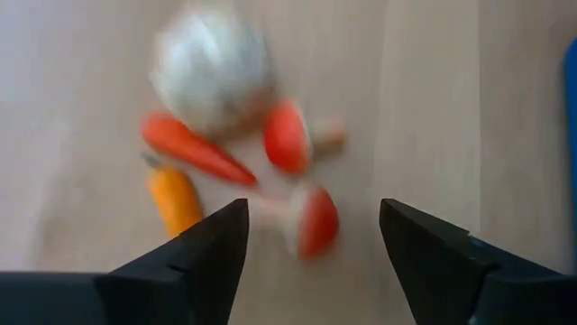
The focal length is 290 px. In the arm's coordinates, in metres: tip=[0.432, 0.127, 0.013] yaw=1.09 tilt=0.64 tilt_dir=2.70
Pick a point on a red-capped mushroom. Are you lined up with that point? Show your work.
Red-capped mushroom: pixel (311, 221)
Where the gripper would land if it went straight down: (317, 217)
Offset right in the picture ≈ -0.002 m
Offset up in the picture ≈ -0.001 m
Picture right, in the arm's axes = (cos(yaw), sin(yaw)) = (cos(1.09), sin(1.09)) = (0.462, 0.887)
Picture up, in the arm's axes = (-sin(yaw), cos(yaw)) = (-0.887, 0.462)
Move = offset right * picture right + offset up * picture up = -0.002 * (0.462, 0.887) + (-0.001) * (-0.887, 0.462) = (0.000, -0.002) m
Target = tip + move = (0.432, 0.127) + (0.000, -0.002) = (0.432, 0.125) m
Length of the move = sqrt(0.000^2 + (-0.002)^2) = 0.002 m
Lined up (within 0.02 m)? 0.002 < 0.02, so yes
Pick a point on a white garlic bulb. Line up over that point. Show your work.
White garlic bulb: pixel (212, 70)
Where the gripper would land if it went straight down: (317, 217)
Offset right in the picture ≈ -0.036 m
Offset up in the picture ≈ 0.047 m
Picture right, in the arm's axes = (cos(yaw), sin(yaw)) = (cos(1.09), sin(1.09)) = (0.462, 0.887)
Picture up, in the arm's axes = (-sin(yaw), cos(yaw)) = (-0.887, 0.462)
Move = offset right * picture right + offset up * picture up = -0.036 * (0.462, 0.887) + 0.047 * (-0.887, 0.462) = (-0.058, -0.010) m
Target = tip + move = (0.432, 0.127) + (-0.058, -0.010) = (0.374, 0.117) m
Length of the move = sqrt((-0.058)^2 + (-0.010)^2) = 0.059 m
Already lined up (within 0.02 m)? 0.059 >= 0.02, so no
